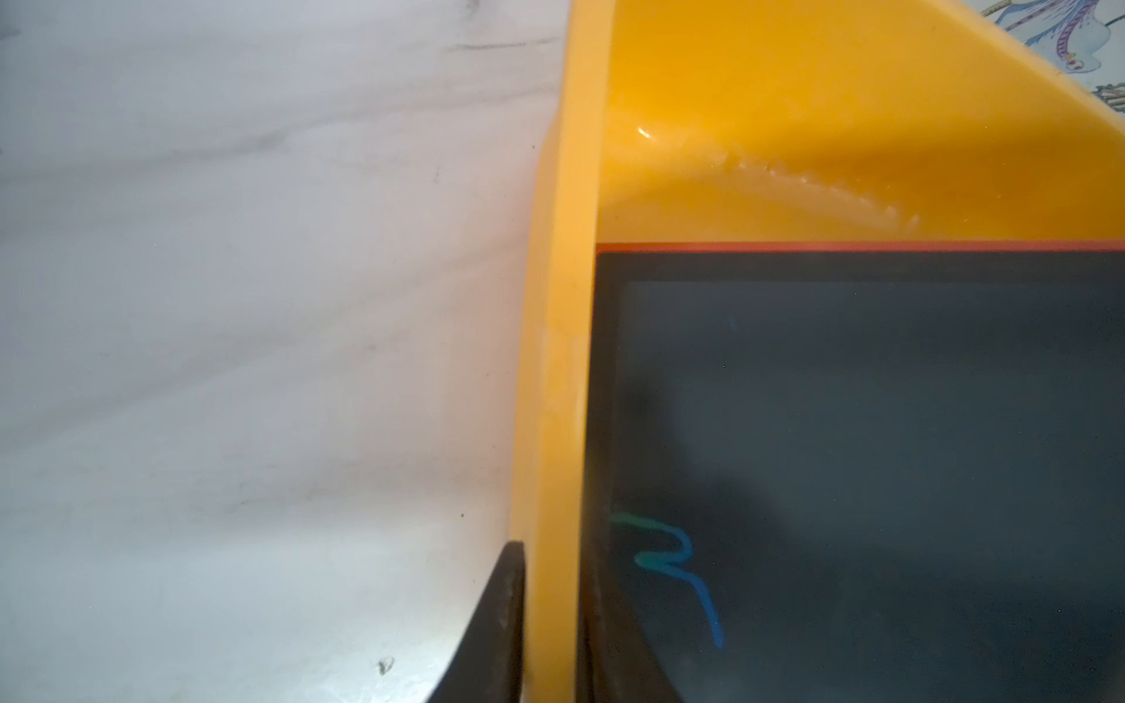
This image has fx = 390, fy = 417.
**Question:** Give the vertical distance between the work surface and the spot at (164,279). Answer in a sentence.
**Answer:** Its height is 0.0 centimetres.

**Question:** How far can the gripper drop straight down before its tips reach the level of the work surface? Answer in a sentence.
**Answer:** The drop is 4.0 centimetres.

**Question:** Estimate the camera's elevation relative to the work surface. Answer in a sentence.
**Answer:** The camera is at 13.2 centimetres.

